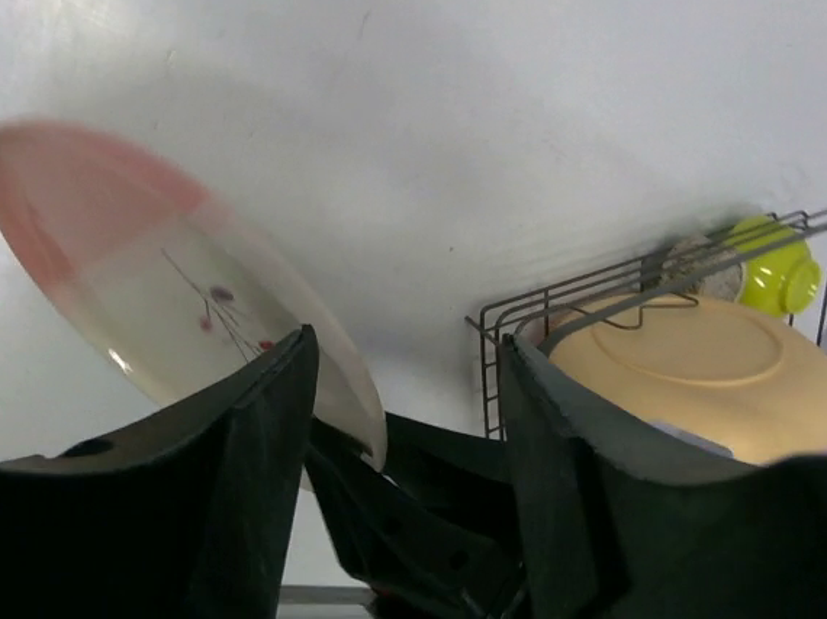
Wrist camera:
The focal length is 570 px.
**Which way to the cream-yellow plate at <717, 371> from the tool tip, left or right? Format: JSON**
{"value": "right"}

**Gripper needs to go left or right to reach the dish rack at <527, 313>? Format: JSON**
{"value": "right"}

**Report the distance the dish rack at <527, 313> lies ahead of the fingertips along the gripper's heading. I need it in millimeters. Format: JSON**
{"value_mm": 194}

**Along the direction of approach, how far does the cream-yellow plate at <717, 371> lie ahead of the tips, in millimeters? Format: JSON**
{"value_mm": 95}

